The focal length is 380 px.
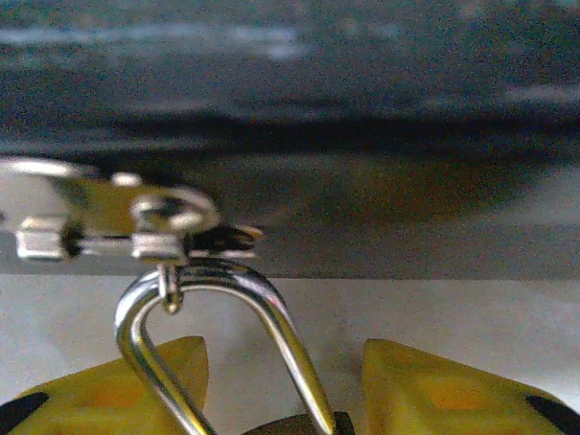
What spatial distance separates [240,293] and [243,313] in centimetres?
4.3

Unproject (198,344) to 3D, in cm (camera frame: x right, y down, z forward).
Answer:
(-2.1, 2.9, 8.6)

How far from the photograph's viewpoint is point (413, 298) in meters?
0.099

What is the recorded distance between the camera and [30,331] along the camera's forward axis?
0.102 m

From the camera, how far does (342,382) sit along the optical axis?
0.095 metres

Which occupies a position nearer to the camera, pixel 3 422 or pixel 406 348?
pixel 3 422

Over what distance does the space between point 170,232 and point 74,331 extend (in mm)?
78

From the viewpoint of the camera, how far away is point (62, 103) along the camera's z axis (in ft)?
0.112

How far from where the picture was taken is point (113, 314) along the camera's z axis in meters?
0.102

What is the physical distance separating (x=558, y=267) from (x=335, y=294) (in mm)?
51

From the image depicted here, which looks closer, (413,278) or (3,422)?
(3,422)

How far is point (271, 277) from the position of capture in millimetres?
96

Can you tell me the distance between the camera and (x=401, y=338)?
3.80 inches

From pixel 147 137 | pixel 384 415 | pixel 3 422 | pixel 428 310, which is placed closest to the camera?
pixel 147 137

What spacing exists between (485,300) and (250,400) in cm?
6.5

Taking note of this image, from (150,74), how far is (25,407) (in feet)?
0.193

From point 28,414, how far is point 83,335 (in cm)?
4.6

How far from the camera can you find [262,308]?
0.061m

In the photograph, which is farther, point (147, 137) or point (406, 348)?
point (406, 348)

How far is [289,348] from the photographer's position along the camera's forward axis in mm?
65

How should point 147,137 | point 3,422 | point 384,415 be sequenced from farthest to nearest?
point 384,415 → point 3,422 → point 147,137

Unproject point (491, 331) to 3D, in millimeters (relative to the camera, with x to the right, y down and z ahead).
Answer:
(51, 29, 96)

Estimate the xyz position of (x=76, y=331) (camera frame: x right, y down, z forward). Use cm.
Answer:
(-5.9, 3.2, 10.2)
